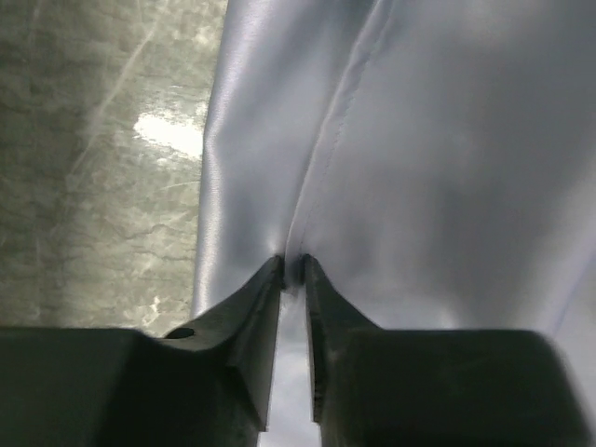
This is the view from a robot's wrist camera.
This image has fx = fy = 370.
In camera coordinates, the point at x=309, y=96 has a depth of 0.12 m.
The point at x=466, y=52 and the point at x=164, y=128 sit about 0.10 m from each other.
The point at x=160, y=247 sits 0.15 m from the camera.
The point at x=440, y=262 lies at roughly 0.15 m from the camera.
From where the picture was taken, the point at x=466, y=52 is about 0.11 m away.
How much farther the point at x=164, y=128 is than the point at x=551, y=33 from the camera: 0.02 m.
